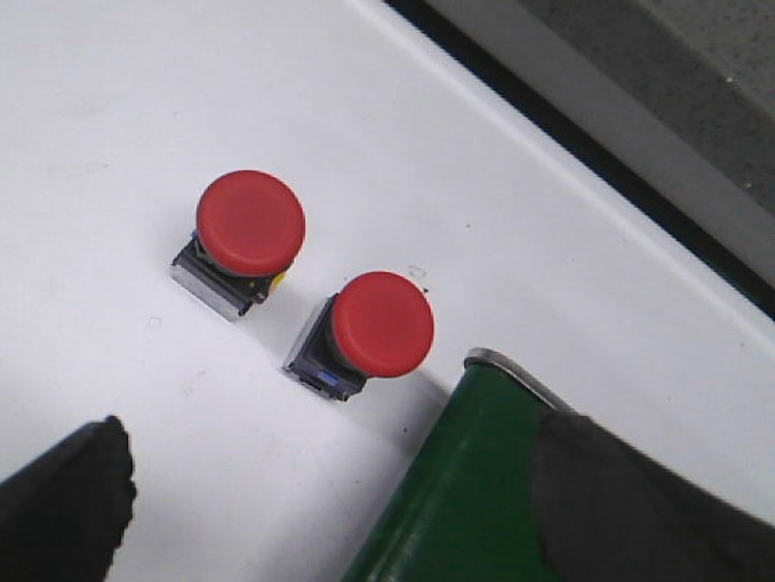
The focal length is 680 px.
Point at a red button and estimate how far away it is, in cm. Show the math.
Pixel: (250, 215)
Endpoints: (197, 223), (304, 223)
Size in the image = 304 − 197 = 107 px
Actual size ≈ 3.8 cm
Depth = focal length × actual size / size in the image = 680 × 3.8 / 107 = 24.1 cm
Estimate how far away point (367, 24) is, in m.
0.362
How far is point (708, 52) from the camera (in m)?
0.295
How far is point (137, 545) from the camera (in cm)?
27.0
